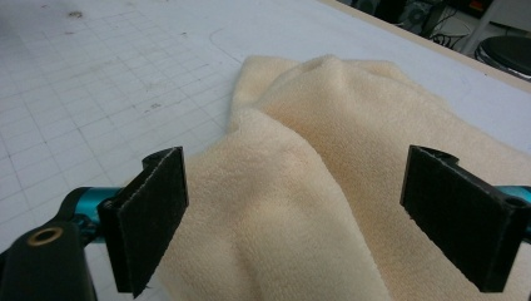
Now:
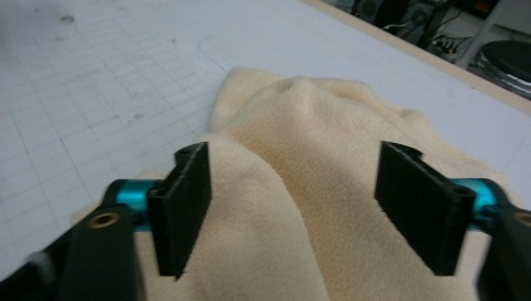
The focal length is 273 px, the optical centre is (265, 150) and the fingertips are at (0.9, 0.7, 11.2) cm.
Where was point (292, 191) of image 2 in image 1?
[330, 167]
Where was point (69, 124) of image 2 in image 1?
[86, 115]
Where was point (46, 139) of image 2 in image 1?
[64, 129]
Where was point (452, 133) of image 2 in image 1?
[471, 117]
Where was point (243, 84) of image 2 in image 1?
[262, 71]
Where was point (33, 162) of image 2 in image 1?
[52, 151]
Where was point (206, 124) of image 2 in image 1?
[225, 112]
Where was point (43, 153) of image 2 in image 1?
[61, 143]
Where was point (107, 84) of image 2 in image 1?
[120, 76]
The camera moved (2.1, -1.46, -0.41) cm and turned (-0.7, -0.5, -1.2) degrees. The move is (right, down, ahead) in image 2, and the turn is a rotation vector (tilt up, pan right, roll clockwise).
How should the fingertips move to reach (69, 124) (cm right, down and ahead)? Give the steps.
Same point in image 1: (86, 115)
Lens distortion: small
Without the rotation = (86, 115) rotated by (0.7, 0.5, 1.2) degrees = (90, 108)
Shift in x = 90 − 69 = 21 px
Pixels from centre = 90 − 265 = -175 px
Depth = (focal length × move right − pixels from centre × move ahead) / shift = (273 × 2.1 − (-175) × (-0.41)) / 21 = (573.3 − 71.75) / 21 = 501.55 / 21 = 23.9 cm
Right of the camera ≈ -17.3 cm
Down from the camera ≈ -2.2 cm
Offset = (right, down, depth) − fingertips = (-17.3, -2.2, 23.9) − (0.9, 0.7, 11.2) = (-18.2, -2.9, 12.7) cm
If I closed now, would that point be between the fingertips? no
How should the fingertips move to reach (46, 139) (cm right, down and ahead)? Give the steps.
Same point in image 1: (64, 129)
Lens distortion: small
Without the rotation = (64, 129) rotated by (0.7, 0.5, 1.2) degrees = (68, 122)
Shift in x = 68 − 46 = 22 px
Pixels from centre = 68 − 265 = -197 px
Depth = (focal length × move right − pixels from centre × move ahead) / shift = (273 × 2.1 − (-197) × (-0.41)) / 22 = (573.3 − 80.77) / 22 = 492.53 / 22 = 22.4 cm
Right of the camera = (x − centre x) × depth / focal length = (46 − 265) × 22.4 / 273 = -18.0 cm
Down from the camera = (y − centre y) × depth / focal length = (139 − 150) × 22.4 / 273 = -0.9 cm
Offset = (right, down, depth) − fingertips = (-18.0, -0.9, 22.4) − (0.9, 0.7, 11.2) = (-18.9, -1.6, 11.2) cm
If I closed now, would that point be between the fingertips? no
